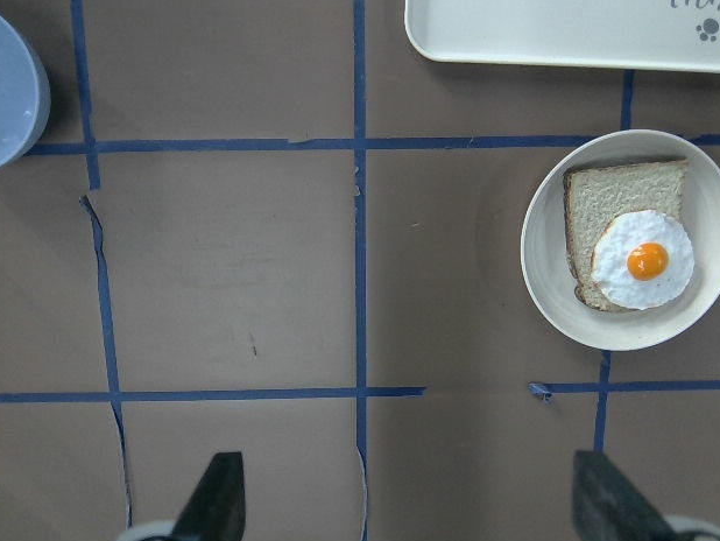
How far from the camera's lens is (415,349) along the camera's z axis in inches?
20.62

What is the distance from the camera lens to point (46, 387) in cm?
52.7

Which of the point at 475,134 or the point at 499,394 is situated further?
the point at 499,394

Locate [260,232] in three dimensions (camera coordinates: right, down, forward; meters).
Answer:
(-0.092, -0.035, 0.500)

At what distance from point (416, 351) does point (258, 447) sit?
0.19 meters

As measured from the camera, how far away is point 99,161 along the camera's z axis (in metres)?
0.48

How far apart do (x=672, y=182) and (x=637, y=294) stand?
0.341 ft

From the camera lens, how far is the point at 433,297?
0.51m

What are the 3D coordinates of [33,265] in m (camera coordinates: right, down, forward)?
(-0.304, -0.005, 0.503)

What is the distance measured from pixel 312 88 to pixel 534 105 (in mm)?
198

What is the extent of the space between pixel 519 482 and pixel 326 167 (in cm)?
37.2

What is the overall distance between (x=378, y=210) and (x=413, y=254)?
5.3 cm

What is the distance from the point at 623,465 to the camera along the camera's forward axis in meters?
0.55

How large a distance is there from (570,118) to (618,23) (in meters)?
0.09

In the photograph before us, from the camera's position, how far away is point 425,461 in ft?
1.79

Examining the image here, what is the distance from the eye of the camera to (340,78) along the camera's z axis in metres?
0.47

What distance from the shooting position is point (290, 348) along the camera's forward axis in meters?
0.52

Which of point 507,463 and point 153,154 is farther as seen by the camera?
point 507,463

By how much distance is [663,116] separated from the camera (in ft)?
1.59

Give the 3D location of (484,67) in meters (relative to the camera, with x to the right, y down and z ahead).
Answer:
(0.109, -0.179, 0.474)

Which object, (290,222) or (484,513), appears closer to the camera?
(290,222)
